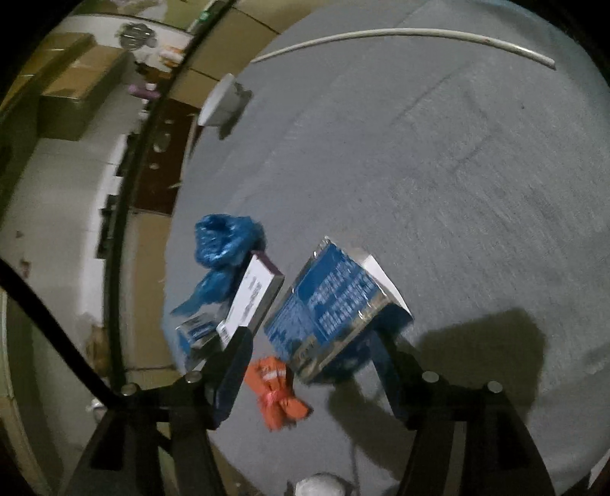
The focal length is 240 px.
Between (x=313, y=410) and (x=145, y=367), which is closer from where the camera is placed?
(x=313, y=410)

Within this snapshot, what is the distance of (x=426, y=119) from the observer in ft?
0.419

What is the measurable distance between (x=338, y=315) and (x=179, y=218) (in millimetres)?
518

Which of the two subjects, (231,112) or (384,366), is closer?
(384,366)

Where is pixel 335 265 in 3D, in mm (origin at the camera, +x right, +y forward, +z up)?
(14, 127, 2)

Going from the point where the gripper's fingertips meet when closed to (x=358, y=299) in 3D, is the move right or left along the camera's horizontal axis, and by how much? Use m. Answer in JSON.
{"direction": "right", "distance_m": 0.024}

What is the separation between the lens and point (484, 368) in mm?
95

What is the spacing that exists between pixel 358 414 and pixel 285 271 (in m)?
0.136

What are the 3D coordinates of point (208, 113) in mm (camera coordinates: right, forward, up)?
(-181, 327, 282)

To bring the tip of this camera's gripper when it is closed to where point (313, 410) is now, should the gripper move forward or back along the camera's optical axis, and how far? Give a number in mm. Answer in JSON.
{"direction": "forward", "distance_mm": 45}

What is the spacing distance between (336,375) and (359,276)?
0.071 m

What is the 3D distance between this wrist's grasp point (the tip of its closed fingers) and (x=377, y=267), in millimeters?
62

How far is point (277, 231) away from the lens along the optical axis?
0.225 meters

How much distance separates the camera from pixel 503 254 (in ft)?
0.312

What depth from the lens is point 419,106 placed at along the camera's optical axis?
5.12 inches

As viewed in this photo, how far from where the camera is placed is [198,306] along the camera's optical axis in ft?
0.813

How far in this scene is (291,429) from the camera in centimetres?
19.0

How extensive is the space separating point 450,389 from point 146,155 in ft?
2.793

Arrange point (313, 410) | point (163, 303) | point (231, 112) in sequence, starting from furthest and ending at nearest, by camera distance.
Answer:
point (163, 303), point (231, 112), point (313, 410)

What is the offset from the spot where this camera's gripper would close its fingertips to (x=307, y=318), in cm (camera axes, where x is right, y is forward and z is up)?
(-0.2, 0.6, 0.8)

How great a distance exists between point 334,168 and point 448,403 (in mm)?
180

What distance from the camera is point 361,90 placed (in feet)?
0.547

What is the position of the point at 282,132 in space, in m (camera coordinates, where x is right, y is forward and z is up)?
(-0.030, 0.239, 0.159)

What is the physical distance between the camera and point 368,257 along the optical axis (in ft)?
0.510

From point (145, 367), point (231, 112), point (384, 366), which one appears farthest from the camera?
point (145, 367)

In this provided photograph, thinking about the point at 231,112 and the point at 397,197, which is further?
the point at 231,112

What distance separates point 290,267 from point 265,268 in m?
0.023
